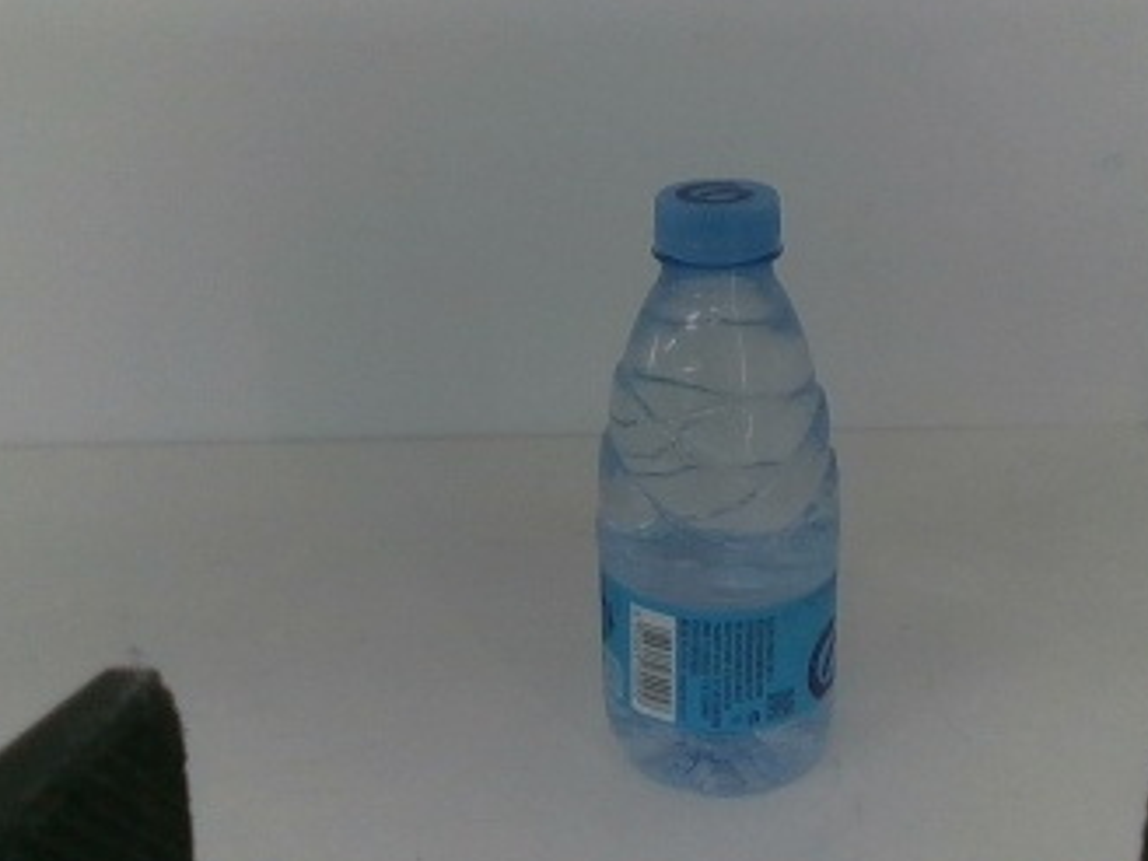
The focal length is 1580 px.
<question>how wide the bottle is (mm)?</question>
<answer>61</answer>
<question>please estimate depth for the bottle
(Unit: mm)</question>
<answer>395</answer>
<question>How much length does the bottle have (mm)?</question>
<answer>162</answer>
